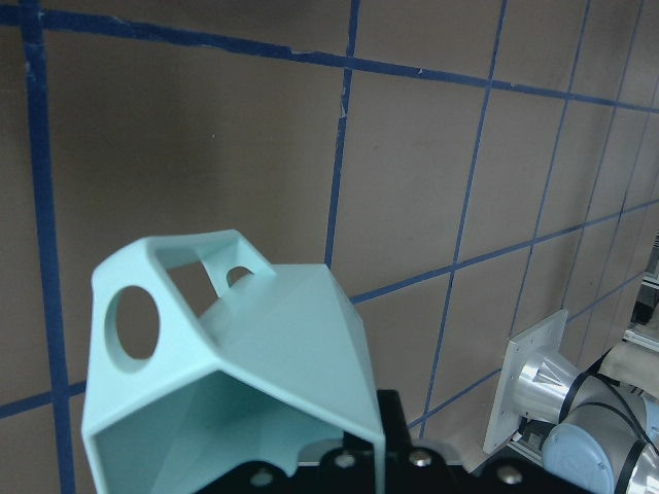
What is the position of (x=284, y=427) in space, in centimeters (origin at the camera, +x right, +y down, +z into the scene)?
(-1.9, 7.2, 19.3)

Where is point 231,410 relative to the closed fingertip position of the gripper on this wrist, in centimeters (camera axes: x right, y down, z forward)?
(-5.3, 0.7, 3.1)

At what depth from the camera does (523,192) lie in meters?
0.73

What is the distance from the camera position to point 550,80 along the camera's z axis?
2.241ft

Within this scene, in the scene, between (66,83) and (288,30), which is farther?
(288,30)

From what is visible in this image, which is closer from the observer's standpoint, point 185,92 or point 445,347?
point 185,92

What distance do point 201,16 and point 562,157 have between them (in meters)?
0.68

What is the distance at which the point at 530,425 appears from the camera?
0.98m

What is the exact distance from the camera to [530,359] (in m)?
0.95

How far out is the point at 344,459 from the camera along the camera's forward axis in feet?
0.37

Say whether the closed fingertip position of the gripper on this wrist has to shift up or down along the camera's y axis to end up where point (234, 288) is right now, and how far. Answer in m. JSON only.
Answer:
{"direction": "up", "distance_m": 0.042}

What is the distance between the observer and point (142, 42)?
0.29m

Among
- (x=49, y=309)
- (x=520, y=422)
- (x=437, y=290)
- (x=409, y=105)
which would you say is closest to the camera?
(x=49, y=309)

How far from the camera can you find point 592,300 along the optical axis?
121.4cm

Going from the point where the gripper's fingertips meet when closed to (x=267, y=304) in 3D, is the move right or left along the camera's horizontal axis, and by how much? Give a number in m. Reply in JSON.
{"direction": "left", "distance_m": 0.034}

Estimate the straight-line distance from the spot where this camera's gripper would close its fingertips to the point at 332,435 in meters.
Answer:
0.03

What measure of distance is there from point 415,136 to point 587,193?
59.9cm

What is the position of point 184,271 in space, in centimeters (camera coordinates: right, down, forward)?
(-11.2, 1.7, 36.2)

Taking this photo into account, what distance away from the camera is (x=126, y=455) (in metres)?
0.14

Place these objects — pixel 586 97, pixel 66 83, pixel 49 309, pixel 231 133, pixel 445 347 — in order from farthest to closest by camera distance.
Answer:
pixel 586 97 → pixel 445 347 → pixel 231 133 → pixel 49 309 → pixel 66 83

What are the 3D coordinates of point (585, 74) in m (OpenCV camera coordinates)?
(0.405, -0.279, 0.761)

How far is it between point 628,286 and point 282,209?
1417mm

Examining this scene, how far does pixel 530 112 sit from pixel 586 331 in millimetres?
815

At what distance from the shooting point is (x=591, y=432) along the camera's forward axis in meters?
0.76

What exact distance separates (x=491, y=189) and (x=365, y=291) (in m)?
0.26

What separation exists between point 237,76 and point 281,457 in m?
0.27

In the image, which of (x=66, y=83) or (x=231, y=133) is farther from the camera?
(x=231, y=133)
